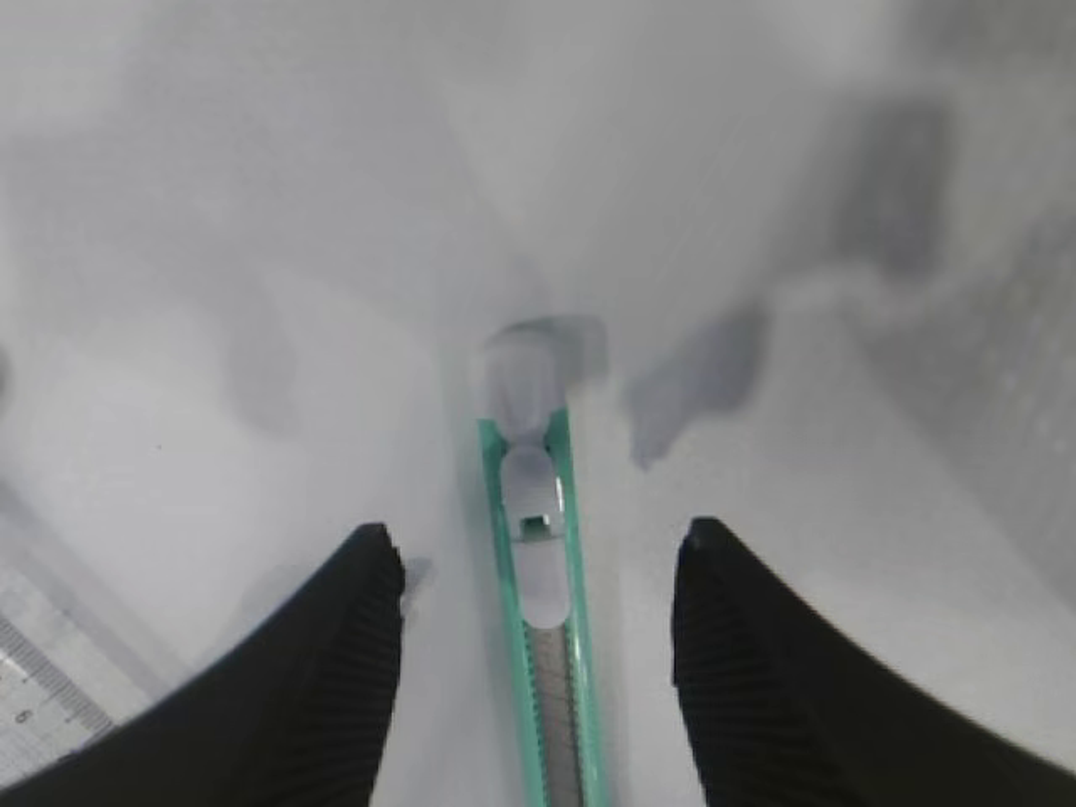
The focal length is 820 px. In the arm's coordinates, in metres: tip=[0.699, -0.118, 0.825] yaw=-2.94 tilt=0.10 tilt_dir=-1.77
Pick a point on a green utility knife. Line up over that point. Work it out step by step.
Green utility knife: pixel (545, 649)
Spot straight below the gripper: (527, 496)
Offset right in the picture ≈ 0.004 m
Offset up in the picture ≈ -0.032 m
Picture right, in the arm's axes = (cos(yaw), sin(yaw)) = (cos(-2.94), sin(-2.94)) = (-0.980, -0.200)
Picture up, in the arm's axes = (-sin(yaw), cos(yaw)) = (0.200, -0.980)
Move = offset right × picture right + offset up × picture up = 0.004 × (-0.980, -0.200) + (-0.032) × (0.200, -0.980) = (-0.010, 0.031) m
Target = tip + move = (0.699, -0.118) + (-0.010, 0.031) = (0.689, -0.087) m
Distance to move = √((-0.010)² + 0.031²) = 0.033 m
Lined up already (within 0.02 m)? 0.033 ≥ 0.02, so no
